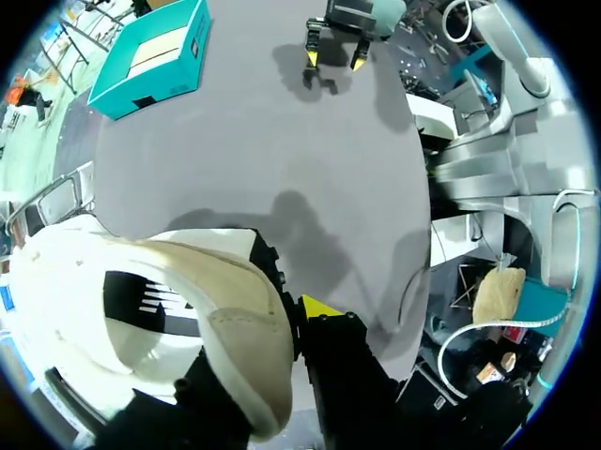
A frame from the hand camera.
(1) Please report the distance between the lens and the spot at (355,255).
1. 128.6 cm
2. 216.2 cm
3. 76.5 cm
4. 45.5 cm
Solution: 4
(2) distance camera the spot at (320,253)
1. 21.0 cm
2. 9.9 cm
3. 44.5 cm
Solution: 3
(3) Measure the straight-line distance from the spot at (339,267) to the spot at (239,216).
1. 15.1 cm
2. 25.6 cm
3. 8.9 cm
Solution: 2
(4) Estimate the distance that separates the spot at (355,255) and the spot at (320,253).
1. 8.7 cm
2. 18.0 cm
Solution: 1
